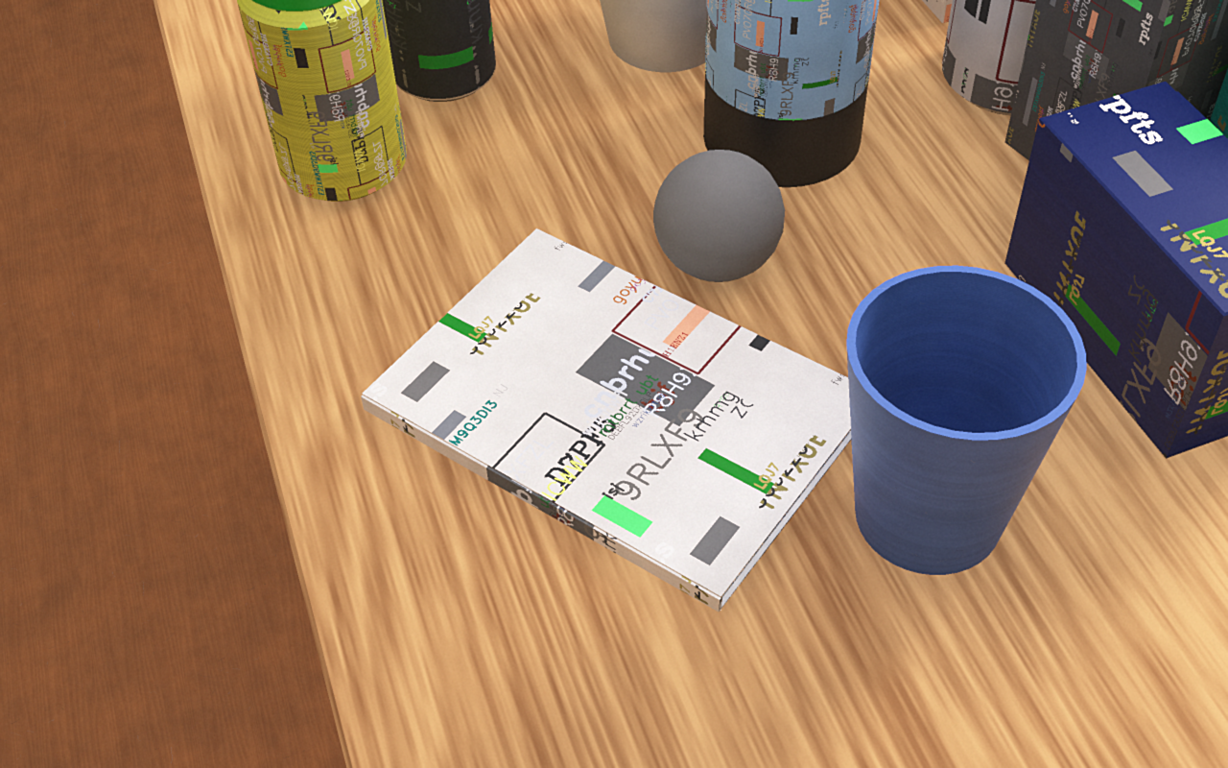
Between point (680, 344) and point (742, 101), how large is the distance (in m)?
0.12

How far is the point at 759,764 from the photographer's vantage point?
20.16 inches

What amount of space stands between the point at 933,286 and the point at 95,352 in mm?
1558

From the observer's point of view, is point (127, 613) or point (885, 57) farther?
point (127, 613)

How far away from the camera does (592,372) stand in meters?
0.62

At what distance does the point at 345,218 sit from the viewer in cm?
69.8

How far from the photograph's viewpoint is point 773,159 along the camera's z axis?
27.26 inches

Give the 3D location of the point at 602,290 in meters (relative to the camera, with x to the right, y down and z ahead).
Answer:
(-0.005, -0.040, 0.650)

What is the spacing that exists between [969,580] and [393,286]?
27.9 centimetres

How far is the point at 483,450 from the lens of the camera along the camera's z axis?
59.3 cm

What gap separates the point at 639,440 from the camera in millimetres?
595

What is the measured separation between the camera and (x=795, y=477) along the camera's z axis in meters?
0.58

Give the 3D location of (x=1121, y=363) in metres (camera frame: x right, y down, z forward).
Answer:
(0.203, -0.008, 0.603)

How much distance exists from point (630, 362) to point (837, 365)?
87 mm

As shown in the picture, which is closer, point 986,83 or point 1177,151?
point 1177,151

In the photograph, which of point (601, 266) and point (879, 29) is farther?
point (879, 29)

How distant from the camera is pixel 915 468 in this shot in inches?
19.90
